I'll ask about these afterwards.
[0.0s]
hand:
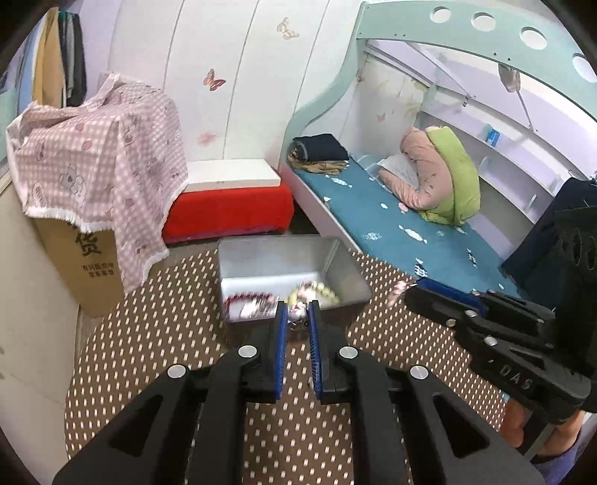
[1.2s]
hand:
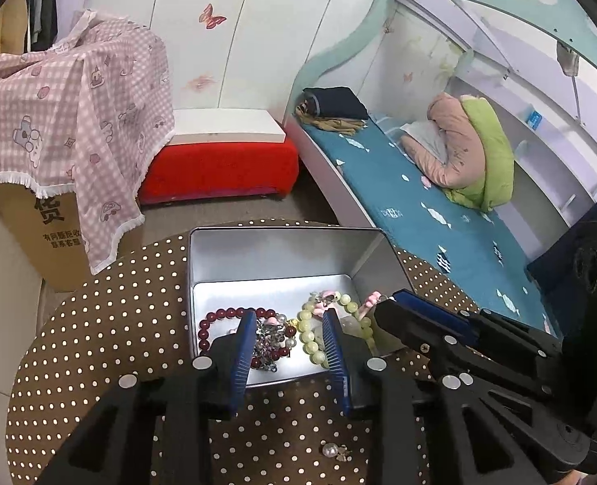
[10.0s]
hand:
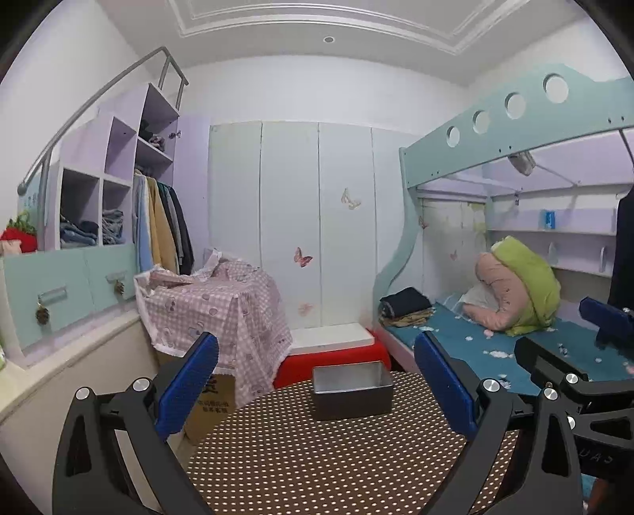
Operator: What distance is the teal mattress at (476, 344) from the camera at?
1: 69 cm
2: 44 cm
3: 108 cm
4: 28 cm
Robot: 3
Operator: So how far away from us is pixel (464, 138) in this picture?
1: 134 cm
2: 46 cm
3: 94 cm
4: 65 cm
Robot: 3
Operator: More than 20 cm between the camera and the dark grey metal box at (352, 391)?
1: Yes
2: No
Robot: 1
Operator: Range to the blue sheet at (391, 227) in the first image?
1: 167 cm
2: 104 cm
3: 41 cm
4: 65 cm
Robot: 2
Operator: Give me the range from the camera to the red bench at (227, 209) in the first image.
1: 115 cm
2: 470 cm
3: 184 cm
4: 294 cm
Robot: 1
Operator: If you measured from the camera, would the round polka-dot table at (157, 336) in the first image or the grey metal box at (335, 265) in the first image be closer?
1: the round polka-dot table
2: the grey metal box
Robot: 1
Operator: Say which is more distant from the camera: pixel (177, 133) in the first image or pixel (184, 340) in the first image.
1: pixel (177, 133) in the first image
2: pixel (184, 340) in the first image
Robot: 1
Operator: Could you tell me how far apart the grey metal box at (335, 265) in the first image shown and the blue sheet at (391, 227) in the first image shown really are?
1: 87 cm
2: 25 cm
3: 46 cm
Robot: 1
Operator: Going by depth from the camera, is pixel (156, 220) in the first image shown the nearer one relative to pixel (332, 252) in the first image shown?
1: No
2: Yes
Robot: 1
